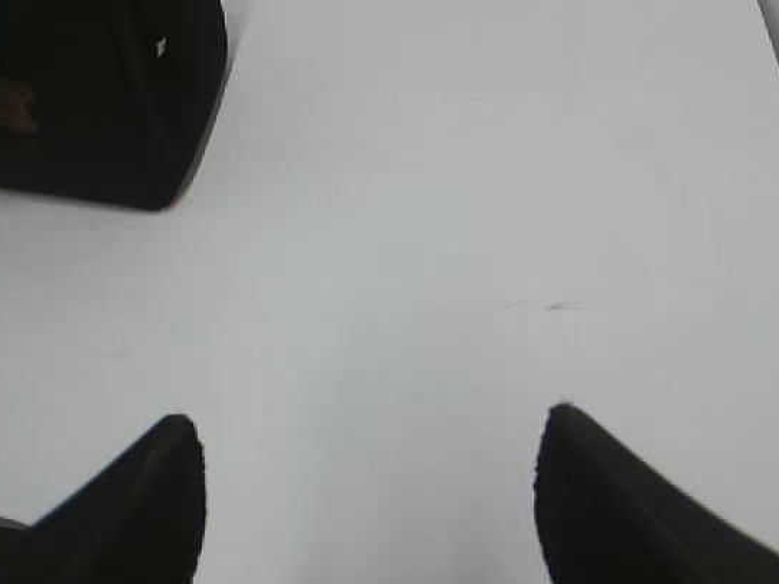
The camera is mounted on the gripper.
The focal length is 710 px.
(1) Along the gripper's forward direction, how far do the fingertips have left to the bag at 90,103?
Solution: 285 millimeters.
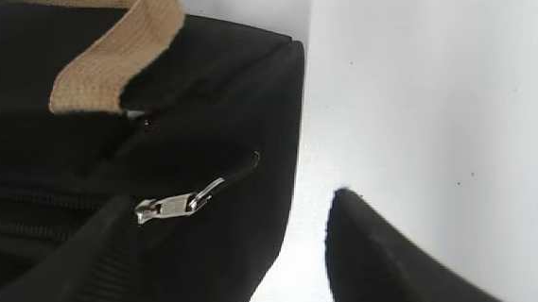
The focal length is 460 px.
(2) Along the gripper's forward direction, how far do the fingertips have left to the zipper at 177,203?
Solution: 56 millimeters.
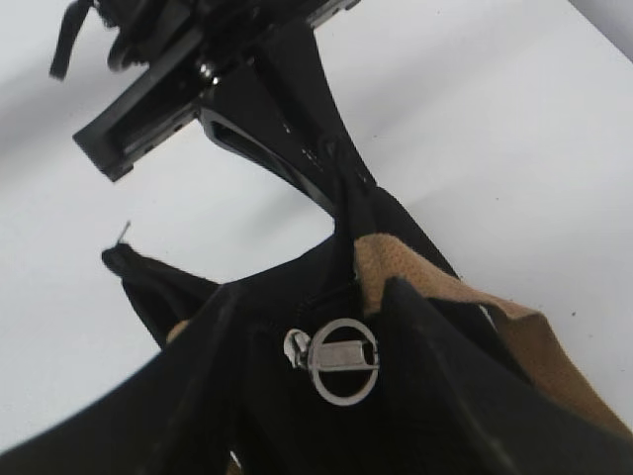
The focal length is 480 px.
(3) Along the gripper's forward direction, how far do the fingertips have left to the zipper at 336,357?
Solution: 13 millimeters.
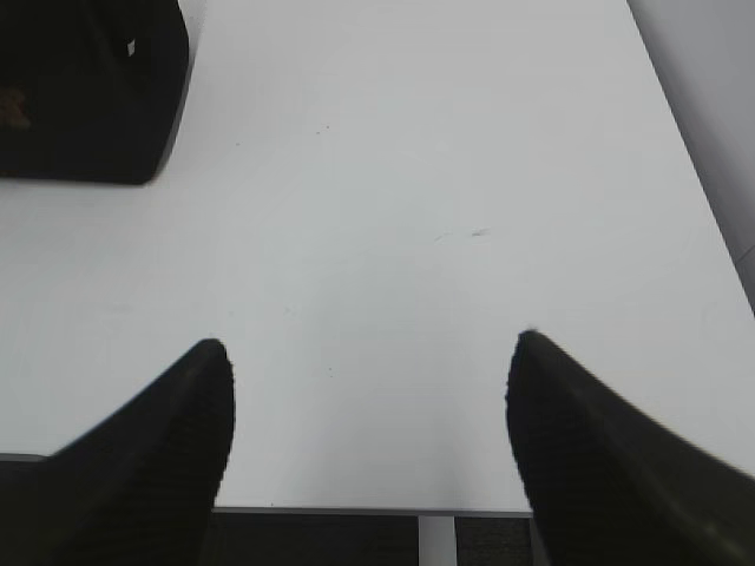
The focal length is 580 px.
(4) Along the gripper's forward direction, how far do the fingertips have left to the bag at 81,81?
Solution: 266 millimeters.
